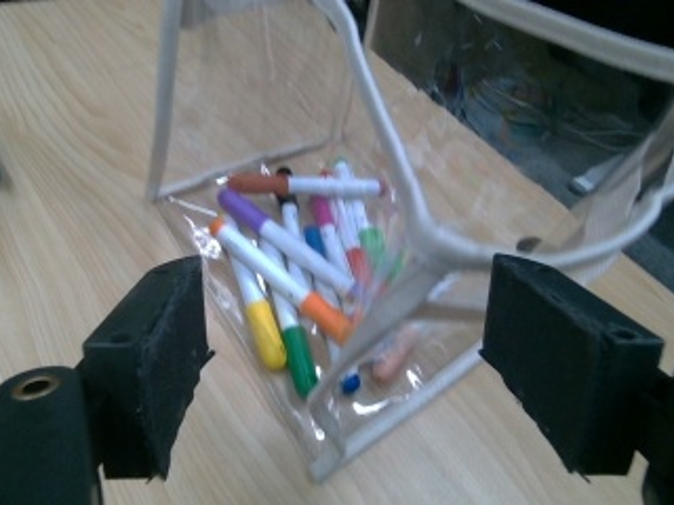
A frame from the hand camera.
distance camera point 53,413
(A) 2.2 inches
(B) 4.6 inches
A
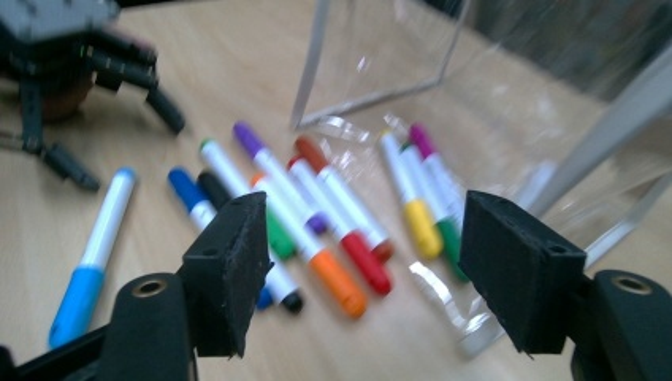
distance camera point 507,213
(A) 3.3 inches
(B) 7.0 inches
A
